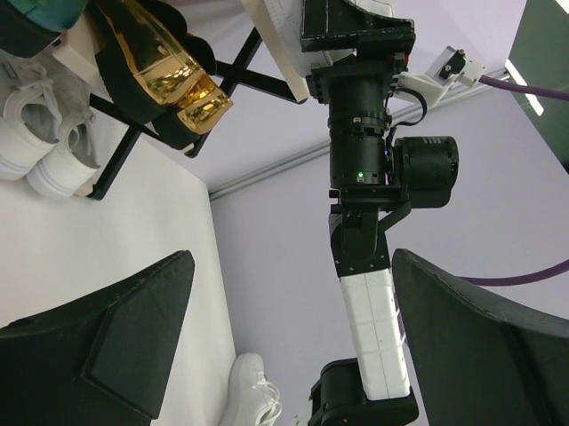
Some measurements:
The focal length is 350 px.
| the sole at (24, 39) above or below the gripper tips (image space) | Above. |
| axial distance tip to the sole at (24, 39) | 19.6 cm. |
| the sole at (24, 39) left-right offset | Left: 21.1 cm. |
